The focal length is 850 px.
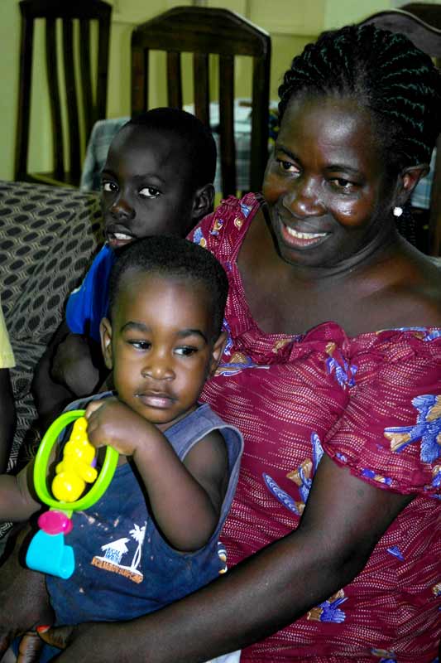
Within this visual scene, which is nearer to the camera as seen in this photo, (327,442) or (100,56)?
(327,442)

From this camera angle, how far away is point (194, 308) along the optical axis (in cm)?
122

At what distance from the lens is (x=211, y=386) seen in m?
1.31

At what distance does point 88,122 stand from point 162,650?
11.9 ft

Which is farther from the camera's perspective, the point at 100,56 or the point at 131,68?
the point at 100,56

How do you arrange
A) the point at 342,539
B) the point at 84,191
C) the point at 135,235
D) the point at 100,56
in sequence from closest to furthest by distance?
the point at 342,539
the point at 135,235
the point at 84,191
the point at 100,56

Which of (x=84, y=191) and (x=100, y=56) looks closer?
(x=84, y=191)

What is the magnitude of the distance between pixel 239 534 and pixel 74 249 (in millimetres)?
1305

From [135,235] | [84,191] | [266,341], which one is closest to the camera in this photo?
[266,341]

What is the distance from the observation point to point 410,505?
3.94ft

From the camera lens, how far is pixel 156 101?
5855mm

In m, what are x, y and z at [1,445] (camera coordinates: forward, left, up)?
(1.66, 0.43, -0.22)

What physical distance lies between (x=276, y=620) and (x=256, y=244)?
607mm

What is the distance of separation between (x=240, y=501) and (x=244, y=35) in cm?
227

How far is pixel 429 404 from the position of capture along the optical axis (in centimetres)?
113

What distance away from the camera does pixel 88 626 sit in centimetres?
116

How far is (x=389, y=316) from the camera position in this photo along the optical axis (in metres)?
1.22

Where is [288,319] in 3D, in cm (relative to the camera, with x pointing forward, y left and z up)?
(133, -11, 2)

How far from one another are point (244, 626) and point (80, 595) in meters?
0.24

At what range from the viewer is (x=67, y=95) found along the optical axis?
432 cm

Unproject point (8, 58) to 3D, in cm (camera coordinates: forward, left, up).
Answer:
(521, 130, 167)

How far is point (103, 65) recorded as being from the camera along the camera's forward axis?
4262 millimetres

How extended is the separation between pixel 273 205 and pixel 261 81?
6.25ft
